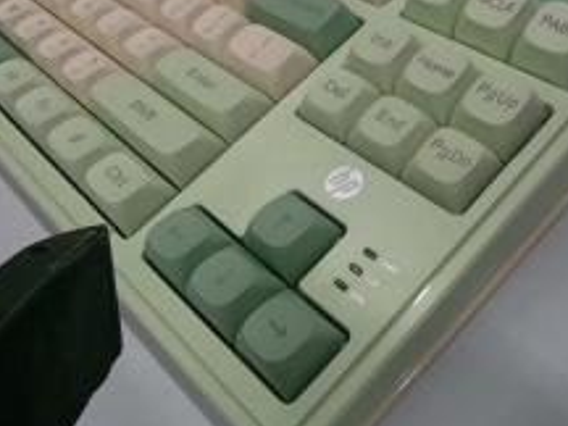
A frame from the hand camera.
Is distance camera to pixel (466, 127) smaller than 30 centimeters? Yes
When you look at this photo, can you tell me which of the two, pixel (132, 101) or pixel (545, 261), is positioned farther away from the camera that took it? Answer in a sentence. That would be pixel (132, 101).
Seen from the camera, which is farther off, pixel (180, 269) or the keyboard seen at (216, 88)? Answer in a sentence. I think the keyboard seen at (216, 88).
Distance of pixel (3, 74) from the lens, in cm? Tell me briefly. Around 20.1 centimeters.
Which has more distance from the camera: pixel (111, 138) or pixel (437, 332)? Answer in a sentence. Pixel (111, 138) is further away.
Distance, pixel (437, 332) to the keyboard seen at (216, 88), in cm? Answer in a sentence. I'd say 9.2 centimeters.
